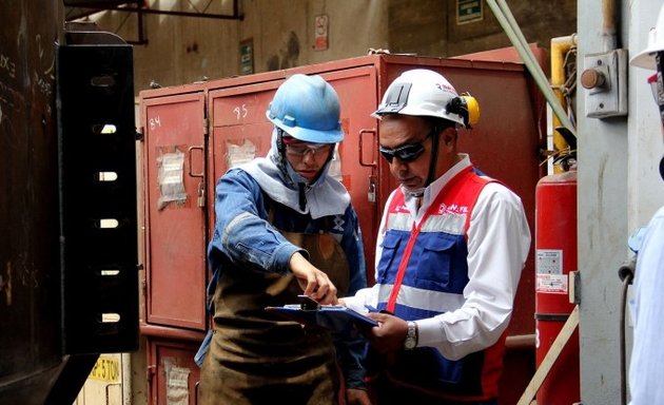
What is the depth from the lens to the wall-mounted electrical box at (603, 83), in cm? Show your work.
Opposite edges: (603, 51), (603, 118)
True span across the line of sight ≈ 22.1 cm
Apparent span = 118 − 51 = 67 px
Focal length ≈ 970 px
Distance = focal length × true span / apparent span = 970 × 22.1 / 67 = 320.0 cm
